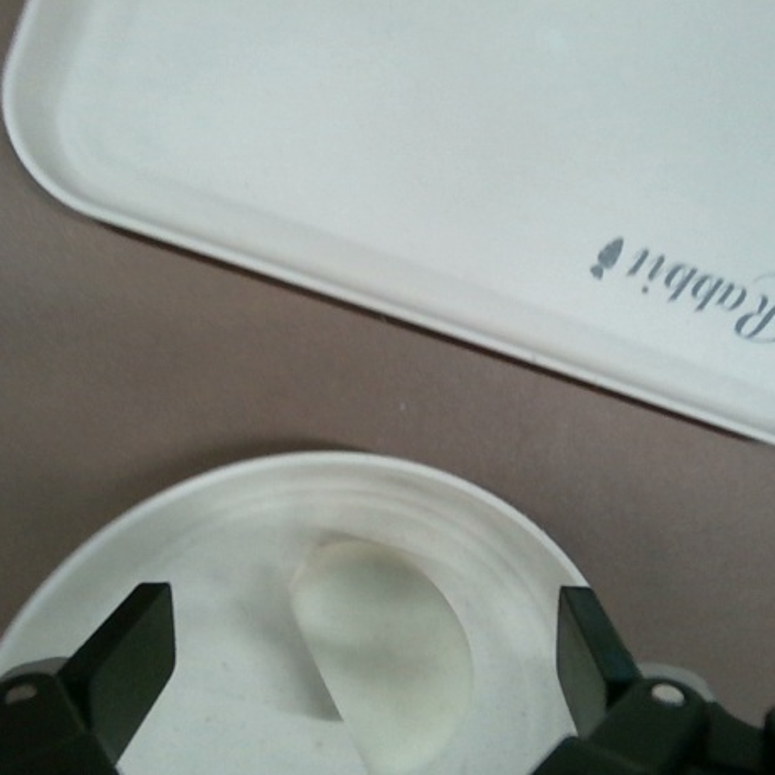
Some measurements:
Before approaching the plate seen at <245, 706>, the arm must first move 4 centimeters to the left and 4 centimeters down.
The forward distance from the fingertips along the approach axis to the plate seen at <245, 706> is 3 centimeters.
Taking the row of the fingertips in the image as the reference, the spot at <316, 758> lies below it.
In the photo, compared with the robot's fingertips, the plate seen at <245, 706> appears lower.
